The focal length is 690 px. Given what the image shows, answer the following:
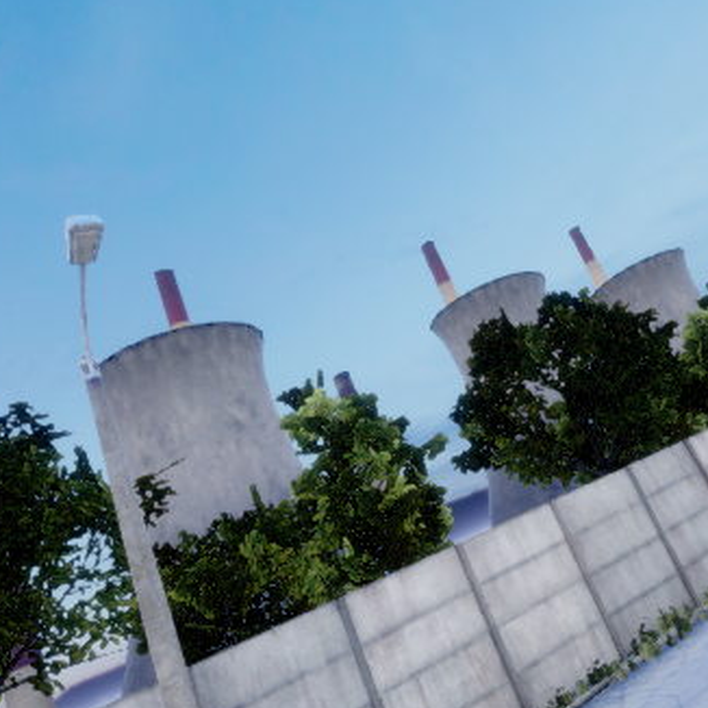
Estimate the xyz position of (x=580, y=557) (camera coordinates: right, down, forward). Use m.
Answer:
(5.41, 4.76, 16.09)

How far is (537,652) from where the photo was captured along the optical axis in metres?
14.7

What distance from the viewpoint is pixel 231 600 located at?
18.2m

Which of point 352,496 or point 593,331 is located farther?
point 593,331

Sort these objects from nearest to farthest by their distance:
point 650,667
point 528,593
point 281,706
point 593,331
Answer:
point 281,706 < point 650,667 < point 528,593 < point 593,331

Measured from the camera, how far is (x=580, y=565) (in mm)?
15998

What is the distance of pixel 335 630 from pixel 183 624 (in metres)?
5.07

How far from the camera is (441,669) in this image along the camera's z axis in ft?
45.5

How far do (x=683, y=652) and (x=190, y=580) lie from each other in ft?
35.5

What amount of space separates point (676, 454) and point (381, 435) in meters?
8.70

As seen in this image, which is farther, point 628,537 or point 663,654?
point 628,537

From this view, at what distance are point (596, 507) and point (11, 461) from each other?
1303cm

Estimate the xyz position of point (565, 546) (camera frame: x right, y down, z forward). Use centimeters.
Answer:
(506, 451, 1614)

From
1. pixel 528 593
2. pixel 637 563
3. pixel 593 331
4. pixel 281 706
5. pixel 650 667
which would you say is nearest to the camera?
pixel 281 706

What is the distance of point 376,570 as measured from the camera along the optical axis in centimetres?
1580

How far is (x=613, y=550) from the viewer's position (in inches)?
653

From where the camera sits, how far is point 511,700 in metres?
14.1

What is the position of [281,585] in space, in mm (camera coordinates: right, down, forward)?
(-1654, 5777, 18438)

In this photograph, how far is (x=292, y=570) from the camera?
56.6ft

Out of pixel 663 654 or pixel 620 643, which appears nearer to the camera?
pixel 663 654

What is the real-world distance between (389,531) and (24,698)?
278 ft

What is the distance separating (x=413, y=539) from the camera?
16.0 meters

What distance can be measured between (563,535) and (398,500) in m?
4.17
